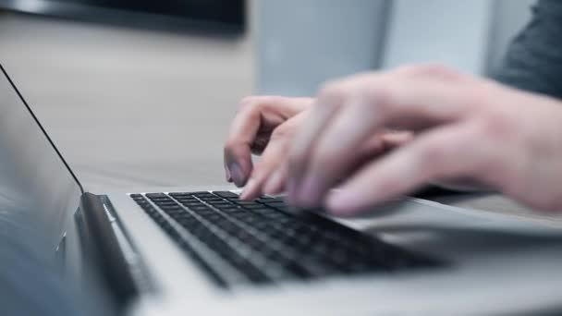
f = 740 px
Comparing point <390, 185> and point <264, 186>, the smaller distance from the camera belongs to point <390, 185>.
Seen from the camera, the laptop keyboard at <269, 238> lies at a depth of thirty-seven centimetres.
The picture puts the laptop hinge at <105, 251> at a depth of thirty-five centimetres.
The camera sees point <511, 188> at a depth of thirty-four centimetres.
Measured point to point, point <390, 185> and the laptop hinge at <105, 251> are fourteen centimetres apart.
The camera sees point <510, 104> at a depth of thirty-four centimetres.
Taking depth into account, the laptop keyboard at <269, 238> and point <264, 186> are thirteen centimetres apart.
